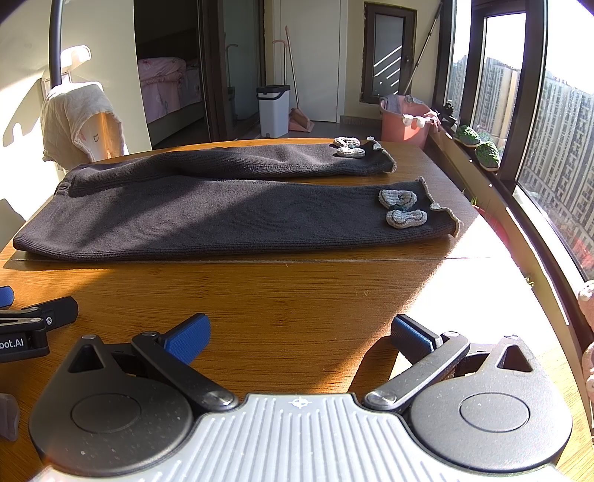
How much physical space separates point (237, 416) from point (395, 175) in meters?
0.31

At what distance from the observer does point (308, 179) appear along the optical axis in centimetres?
28.6

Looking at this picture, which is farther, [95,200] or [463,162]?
[463,162]

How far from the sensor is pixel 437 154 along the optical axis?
1.59 metres

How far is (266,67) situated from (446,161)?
1606 millimetres

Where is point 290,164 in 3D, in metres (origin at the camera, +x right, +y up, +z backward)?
(-0.010, 0.094, -0.285)

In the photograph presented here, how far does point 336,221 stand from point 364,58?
230.4 centimetres

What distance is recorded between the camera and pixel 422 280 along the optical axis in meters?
0.18

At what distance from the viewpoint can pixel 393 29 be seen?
5.279 ft

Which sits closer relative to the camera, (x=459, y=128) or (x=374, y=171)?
(x=374, y=171)

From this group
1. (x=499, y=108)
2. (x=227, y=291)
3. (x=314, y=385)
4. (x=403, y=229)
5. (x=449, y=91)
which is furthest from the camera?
(x=449, y=91)

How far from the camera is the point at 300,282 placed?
18.1cm

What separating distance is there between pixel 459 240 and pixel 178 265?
0.23 metres

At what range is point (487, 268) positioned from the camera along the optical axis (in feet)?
0.62

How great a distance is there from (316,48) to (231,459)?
95.44 inches

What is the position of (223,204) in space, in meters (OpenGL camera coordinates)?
(-0.068, 0.043, -0.239)

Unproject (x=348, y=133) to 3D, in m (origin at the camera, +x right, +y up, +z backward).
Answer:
(0.372, 0.927, -1.991)

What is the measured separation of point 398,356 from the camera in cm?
13.9

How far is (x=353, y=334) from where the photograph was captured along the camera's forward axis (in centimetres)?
15.1

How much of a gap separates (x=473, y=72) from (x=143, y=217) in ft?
6.11

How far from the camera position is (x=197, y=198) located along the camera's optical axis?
0.820 ft

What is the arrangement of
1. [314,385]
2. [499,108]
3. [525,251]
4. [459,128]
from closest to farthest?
[314,385]
[525,251]
[499,108]
[459,128]

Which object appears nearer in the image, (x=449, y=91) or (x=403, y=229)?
(x=403, y=229)
